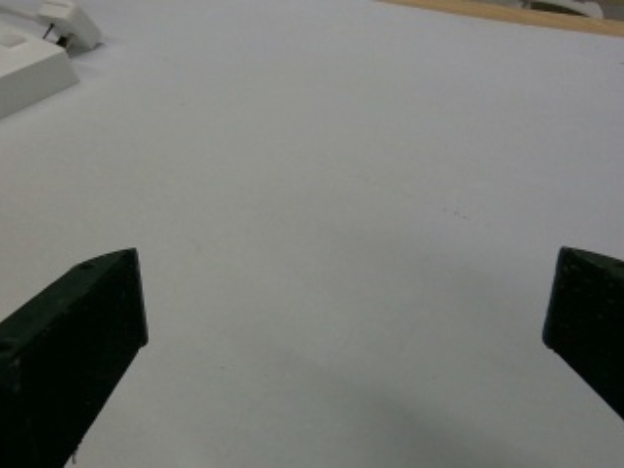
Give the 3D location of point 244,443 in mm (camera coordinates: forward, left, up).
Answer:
(131, 21, -65)

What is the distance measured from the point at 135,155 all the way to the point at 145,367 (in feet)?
0.440

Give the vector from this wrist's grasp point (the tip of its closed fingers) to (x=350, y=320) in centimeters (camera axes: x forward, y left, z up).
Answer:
(4.7, -0.7, -2.6)

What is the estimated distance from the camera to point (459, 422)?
5.22 inches

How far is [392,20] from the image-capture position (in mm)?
351

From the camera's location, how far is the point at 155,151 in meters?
0.239

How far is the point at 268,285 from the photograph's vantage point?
0.171 meters

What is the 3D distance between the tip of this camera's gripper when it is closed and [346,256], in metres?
0.068

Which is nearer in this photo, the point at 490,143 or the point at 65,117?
the point at 490,143

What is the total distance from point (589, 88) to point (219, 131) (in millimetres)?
229

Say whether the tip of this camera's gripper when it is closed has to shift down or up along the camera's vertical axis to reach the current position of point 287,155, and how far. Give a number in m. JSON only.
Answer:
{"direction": "up", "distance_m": 0.049}

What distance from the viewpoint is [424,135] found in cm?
23.8

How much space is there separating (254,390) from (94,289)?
82 millimetres

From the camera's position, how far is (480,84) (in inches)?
10.72

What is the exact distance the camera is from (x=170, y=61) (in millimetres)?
317

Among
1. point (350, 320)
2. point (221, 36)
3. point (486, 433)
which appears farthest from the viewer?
point (221, 36)

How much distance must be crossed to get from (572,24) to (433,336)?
0.354 m

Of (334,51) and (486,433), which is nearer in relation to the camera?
(486,433)

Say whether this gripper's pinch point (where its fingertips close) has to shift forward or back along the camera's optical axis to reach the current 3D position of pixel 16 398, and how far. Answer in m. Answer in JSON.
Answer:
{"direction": "back", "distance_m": 0.056}

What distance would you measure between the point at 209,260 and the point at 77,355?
11.3 centimetres

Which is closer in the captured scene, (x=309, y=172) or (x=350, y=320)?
(x=350, y=320)

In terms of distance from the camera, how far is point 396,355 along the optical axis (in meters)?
0.149

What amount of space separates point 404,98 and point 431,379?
0.183m

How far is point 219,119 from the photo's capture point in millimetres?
258

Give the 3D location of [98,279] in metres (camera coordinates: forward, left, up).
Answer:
(0.077, 0.039, -0.008)

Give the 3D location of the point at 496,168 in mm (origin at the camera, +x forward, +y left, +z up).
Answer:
(215, -93, 33)

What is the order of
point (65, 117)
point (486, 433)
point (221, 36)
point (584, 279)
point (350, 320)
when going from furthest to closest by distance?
point (221, 36), point (65, 117), point (350, 320), point (486, 433), point (584, 279)
